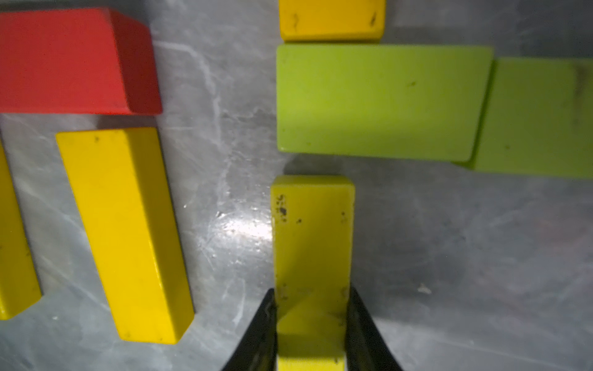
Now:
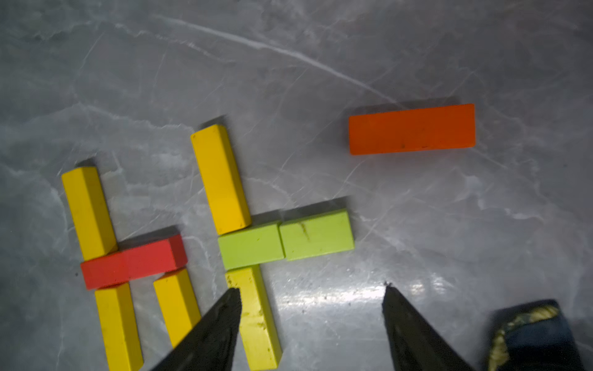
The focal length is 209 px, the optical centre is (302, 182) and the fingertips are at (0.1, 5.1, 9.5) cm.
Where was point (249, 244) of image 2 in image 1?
[380, 88]
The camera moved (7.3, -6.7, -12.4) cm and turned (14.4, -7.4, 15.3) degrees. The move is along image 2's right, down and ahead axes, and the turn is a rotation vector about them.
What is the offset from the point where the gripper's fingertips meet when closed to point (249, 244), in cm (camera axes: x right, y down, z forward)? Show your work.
Same point in image 1: (380, 88)
Lens distortion: small
Corrected for the turn = (380, 88) rotated by (-14.4, 7.4, -15.3) degrees = (383, 123)
Parallax in x = 383 - 249 = 134 px
Pixels from centre = 383 - 302 = 81 px
Depth = (focal length * move right - pixels from centre * move ahead) / parallax = (209 * 7.3 - 81 * (-12.4)) / 134 = (1525.7 - (-1004.4)) / 134 = 2530.1 / 134 = 18.9 cm
Right of the camera ≈ -4.8 cm
Down from the camera ≈ 5.2 cm
From the fingertips = (right, down, depth) - fingertips = (-4.8, 5.2, 18.9) - (0.1, 5.1, 9.5) = (-4.9, 0.1, 9.4) cm
Is that point where the fingertips would close? no
